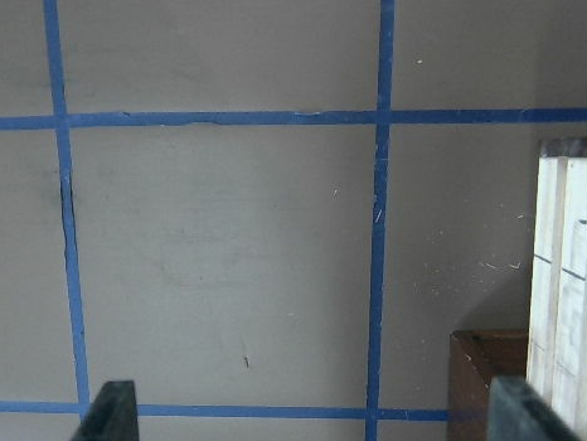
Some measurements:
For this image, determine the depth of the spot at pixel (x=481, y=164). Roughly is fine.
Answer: approximately 44cm
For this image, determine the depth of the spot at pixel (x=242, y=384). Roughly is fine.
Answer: approximately 47cm
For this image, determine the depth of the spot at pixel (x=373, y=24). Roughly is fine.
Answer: approximately 42cm
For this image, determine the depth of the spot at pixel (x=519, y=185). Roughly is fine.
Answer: approximately 44cm
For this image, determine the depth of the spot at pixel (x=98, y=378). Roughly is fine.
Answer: approximately 47cm
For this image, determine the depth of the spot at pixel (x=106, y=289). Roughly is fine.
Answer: approximately 46cm
